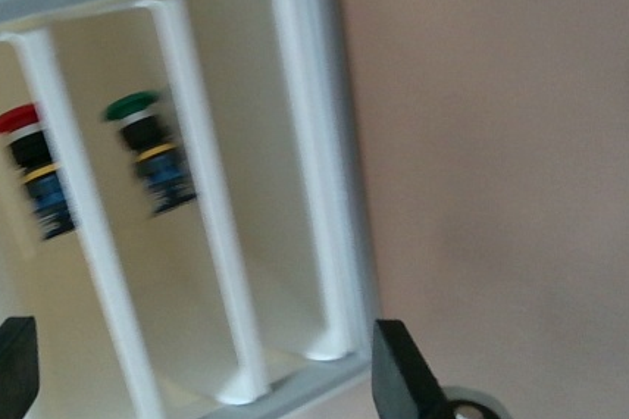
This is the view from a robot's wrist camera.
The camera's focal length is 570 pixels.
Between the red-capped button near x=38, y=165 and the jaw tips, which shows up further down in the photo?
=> The jaw tips are further down in the photo.
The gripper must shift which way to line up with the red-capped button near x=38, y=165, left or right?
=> I'd say left.
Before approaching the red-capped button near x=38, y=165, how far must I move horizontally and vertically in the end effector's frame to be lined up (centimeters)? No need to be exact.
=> In the tool frame, pointing the fingers straight at the red-capped button near x=38, y=165 calls for a shift of 10 centimeters left and 3 centimeters up.
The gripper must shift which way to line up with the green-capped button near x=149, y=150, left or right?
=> I'd say left.
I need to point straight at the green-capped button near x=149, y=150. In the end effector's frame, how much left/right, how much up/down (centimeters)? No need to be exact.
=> It's 5 centimeters left and 4 centimeters up in the gripper's frame.
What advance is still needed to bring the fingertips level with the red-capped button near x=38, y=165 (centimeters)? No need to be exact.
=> Still 16 centimeters.
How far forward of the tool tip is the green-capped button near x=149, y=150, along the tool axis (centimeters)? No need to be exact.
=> 20 centimeters more.
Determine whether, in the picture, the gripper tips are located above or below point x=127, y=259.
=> In the picture, the gripper tips are below point x=127, y=259.
